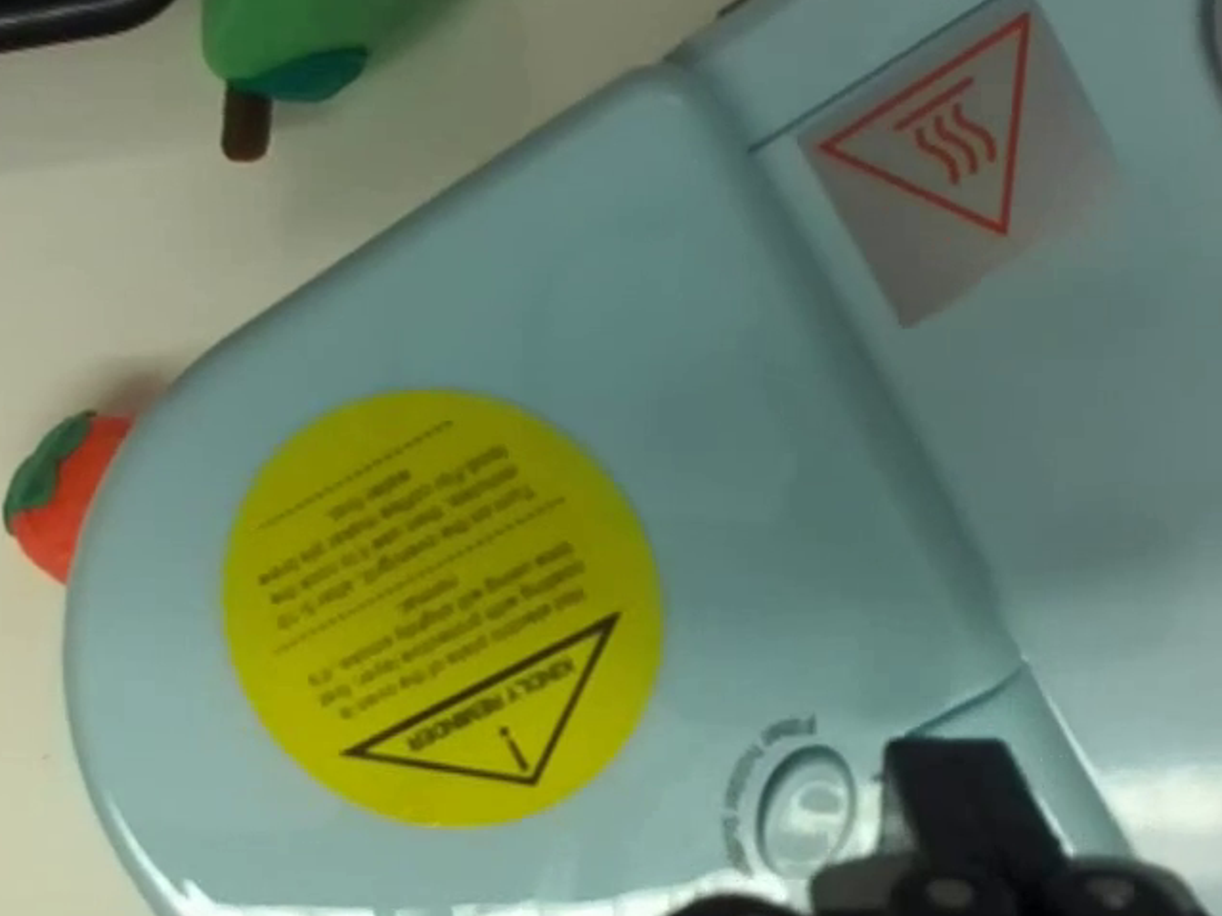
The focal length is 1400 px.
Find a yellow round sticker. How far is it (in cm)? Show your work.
Location: (442, 557)
Edge pixels: (224, 609), (662, 609)
Size in pixels = 662 − 224 = 438 px
True size ≈ 6.4 cm
Distance = focal length × true size ÷ size in pixels = 1400 × 6.4 ÷ 438 = 20.5 cm
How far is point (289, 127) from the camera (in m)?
0.384
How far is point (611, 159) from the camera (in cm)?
18.5
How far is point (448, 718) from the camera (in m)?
0.206
